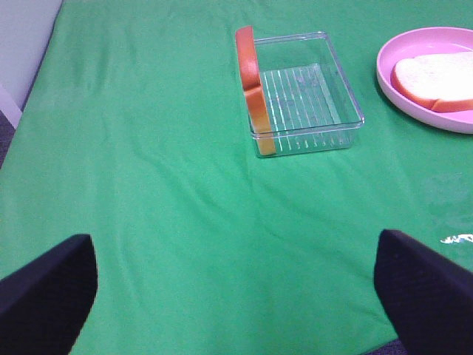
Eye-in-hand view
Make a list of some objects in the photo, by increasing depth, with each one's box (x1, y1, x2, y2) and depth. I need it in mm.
- bread slice: [391, 51, 473, 112]; 481 mm
- clear plastic tray: [250, 32, 364, 158]; 512 mm
- pink plate: [377, 27, 473, 134]; 558 mm

